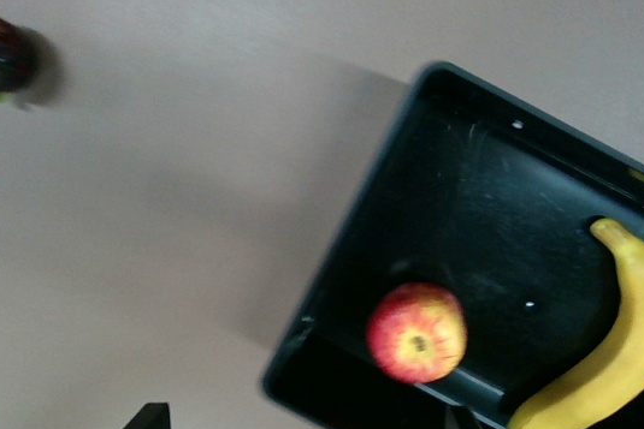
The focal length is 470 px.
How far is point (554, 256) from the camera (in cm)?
36.2
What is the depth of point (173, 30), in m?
0.36
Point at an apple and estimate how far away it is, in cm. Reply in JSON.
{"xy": [418, 327], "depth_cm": 32.8}
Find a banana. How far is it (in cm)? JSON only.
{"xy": [642, 341], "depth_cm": 32.5}
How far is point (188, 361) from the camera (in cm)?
44.7
